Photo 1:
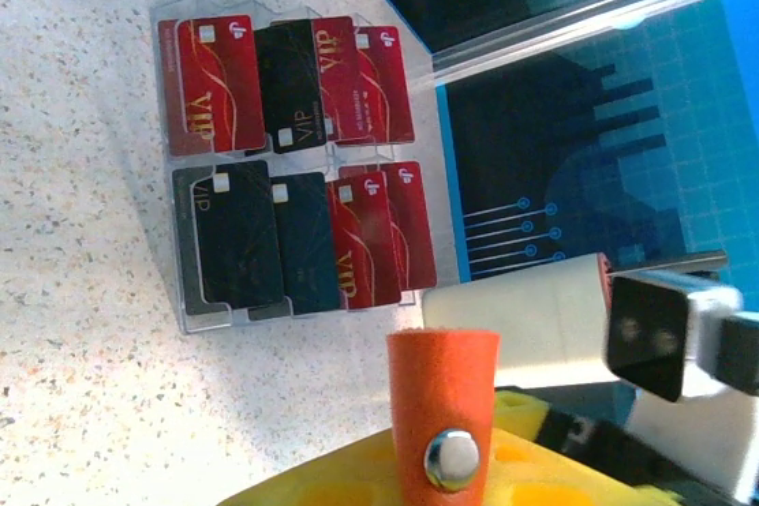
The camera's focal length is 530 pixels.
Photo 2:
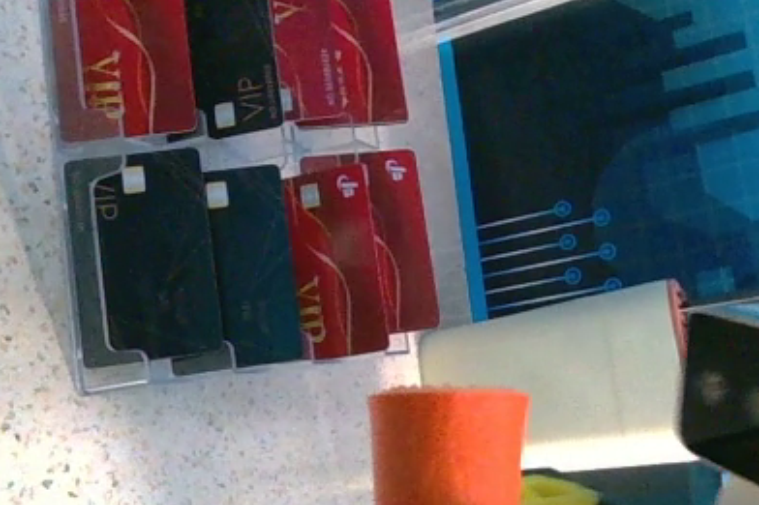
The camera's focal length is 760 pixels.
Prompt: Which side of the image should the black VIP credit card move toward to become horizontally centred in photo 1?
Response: right

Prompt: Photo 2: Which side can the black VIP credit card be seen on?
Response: left

